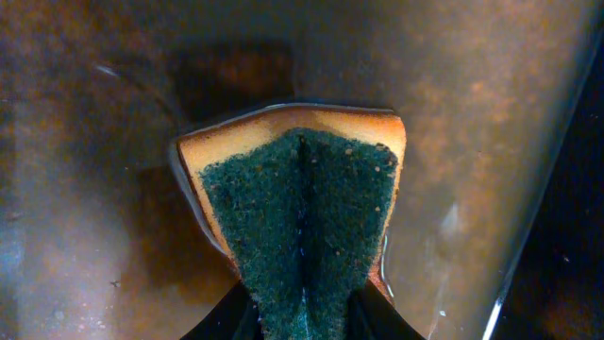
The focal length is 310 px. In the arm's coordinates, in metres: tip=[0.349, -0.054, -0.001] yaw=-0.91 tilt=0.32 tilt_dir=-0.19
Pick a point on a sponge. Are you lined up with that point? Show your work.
Sponge: at (302, 204)
Where the gripper would land: (301, 279)
Gap right in the image ≈ -0.004 m
Gap up in the image ≈ 0.029 m
Image right, in the arm's axes = (cos(yaw), sin(yaw)) = (cos(-0.91), sin(-0.91)) = (0.614, -0.790)
Image up, in the arm's axes = (-sin(yaw), cos(yaw)) = (0.790, 0.614)
Move = gap right · image right + gap up · image up = -0.004 · (0.614, -0.790) + 0.029 · (0.790, 0.614) = (0.020, 0.021) m
Goal = tip + move = (0.349, -0.054) + (0.020, 0.021) = (0.369, -0.033) m
Length of the move = √(0.020² + 0.021²) = 0.029 m
Lined up (within 0.02 m)? 0.029 ≥ 0.02, so no
